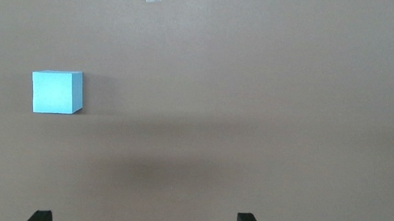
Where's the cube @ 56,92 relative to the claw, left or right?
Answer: Looks like left.
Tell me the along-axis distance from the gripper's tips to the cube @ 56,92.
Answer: 31.2 centimeters from the fingertips.
